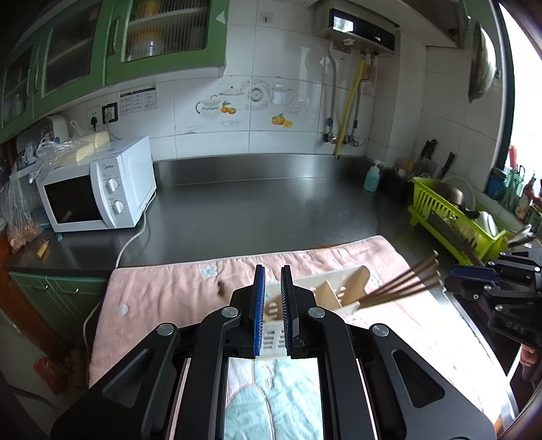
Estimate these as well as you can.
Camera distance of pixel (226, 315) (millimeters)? 74 mm
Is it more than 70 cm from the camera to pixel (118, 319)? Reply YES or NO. NO
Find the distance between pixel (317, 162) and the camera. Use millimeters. 1011 mm
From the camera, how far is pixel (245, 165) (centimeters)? 92.8 cm
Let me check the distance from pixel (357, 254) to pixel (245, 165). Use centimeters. 63.0 cm
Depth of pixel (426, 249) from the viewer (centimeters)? 58.7 cm
